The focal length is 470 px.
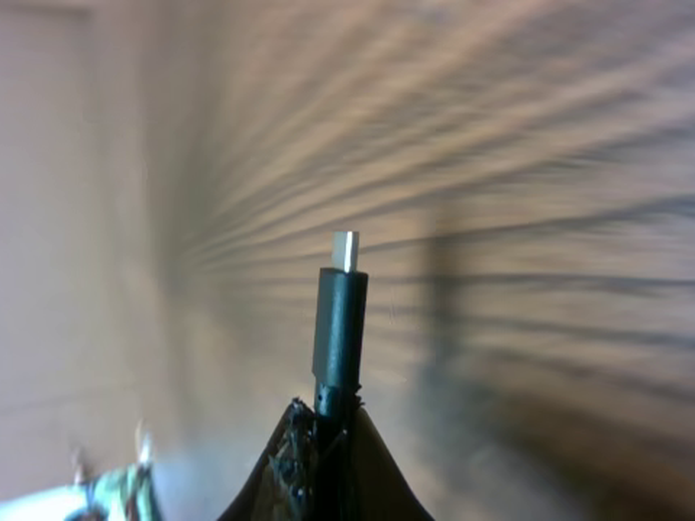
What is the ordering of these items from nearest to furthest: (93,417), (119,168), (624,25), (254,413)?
(624,25) < (254,413) < (119,168) < (93,417)

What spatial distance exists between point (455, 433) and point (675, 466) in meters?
0.044

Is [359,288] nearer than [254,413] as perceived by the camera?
Yes

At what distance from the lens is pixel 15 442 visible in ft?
2.411

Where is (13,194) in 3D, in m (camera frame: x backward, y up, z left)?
(-0.719, 0.103, 0.522)

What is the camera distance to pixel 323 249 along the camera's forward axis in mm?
143

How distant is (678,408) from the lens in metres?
0.063

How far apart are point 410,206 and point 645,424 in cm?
5.9

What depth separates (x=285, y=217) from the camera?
163 mm

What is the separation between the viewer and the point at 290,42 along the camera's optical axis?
0.472ft

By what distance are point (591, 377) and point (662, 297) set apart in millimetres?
17

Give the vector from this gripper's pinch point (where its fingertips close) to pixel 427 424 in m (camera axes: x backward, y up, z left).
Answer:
(-0.015, -0.004, -0.021)

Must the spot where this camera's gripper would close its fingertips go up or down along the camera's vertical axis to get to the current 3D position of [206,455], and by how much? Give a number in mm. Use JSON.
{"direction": "down", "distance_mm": 106}

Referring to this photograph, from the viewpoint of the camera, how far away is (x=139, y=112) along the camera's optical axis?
392mm

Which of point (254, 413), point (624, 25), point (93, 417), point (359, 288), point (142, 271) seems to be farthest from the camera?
point (93, 417)

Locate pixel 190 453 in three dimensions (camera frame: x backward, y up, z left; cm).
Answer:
(-39.0, -16.2, 13.1)

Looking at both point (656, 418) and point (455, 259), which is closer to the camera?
point (656, 418)

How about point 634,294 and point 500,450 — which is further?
point 500,450

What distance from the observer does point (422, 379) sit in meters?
0.109

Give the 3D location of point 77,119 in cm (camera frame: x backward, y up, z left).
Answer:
(-75.9, 23.2, 44.4)

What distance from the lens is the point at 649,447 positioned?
67 millimetres

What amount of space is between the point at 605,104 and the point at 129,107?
47.1cm

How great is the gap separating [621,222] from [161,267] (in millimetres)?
384

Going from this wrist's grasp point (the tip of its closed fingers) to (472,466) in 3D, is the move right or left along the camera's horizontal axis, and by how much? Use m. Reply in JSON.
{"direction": "right", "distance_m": 0.028}

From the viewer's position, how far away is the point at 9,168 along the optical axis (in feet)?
2.345

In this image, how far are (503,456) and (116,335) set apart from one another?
84.0 cm

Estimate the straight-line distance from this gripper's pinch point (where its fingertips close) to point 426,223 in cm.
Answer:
4.7
